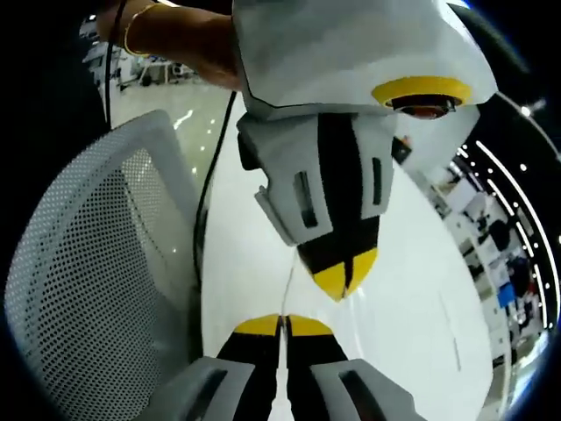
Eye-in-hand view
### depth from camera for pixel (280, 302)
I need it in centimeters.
approximately 22.0 centimetres

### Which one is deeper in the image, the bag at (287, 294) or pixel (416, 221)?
pixel (416, 221)

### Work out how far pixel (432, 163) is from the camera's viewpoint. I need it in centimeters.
approximately 181.3 centimetres

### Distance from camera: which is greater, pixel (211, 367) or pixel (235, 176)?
pixel (235, 176)

